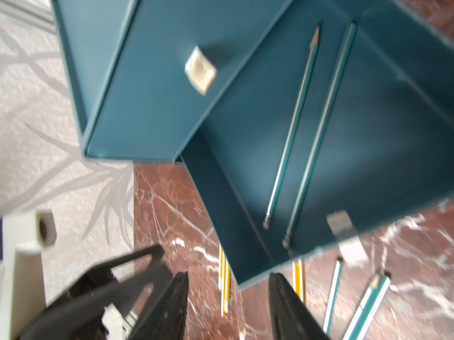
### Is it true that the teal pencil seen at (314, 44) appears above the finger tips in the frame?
yes

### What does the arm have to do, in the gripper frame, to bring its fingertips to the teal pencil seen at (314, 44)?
7.6 cm right / 10.6 cm up / 13.8 cm forward

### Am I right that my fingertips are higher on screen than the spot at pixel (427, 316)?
yes

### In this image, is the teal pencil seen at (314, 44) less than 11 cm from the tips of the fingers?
no

